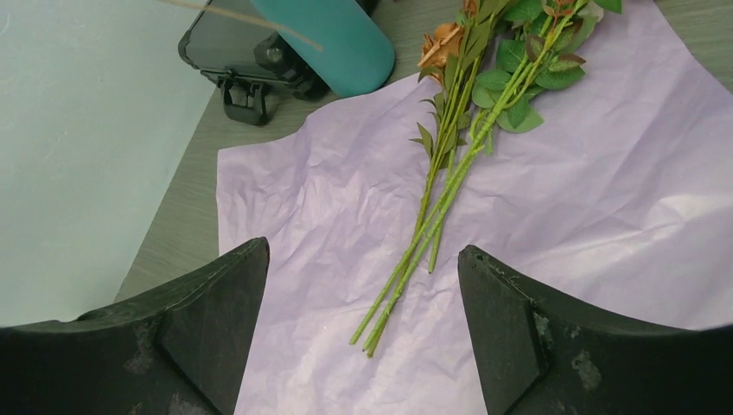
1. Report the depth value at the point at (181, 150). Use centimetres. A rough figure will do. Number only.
81
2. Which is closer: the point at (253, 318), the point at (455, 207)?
point at (253, 318)
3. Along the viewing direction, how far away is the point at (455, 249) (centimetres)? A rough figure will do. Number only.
35
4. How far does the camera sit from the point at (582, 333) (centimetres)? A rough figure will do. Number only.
6
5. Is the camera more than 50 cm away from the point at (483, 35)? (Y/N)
N
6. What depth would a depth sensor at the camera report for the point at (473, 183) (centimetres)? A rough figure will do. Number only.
36
